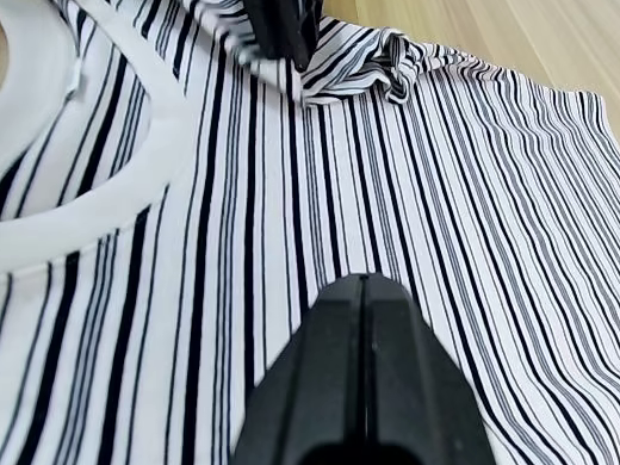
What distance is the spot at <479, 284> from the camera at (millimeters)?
Roughly 199 mm
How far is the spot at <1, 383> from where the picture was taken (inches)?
Roughly 4.2 in
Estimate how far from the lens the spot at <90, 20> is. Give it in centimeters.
Roughly 20.4 cm
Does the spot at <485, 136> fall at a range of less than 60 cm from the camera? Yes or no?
Yes
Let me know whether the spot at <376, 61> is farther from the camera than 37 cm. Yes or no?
No
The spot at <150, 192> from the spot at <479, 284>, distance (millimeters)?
Roughly 174 mm
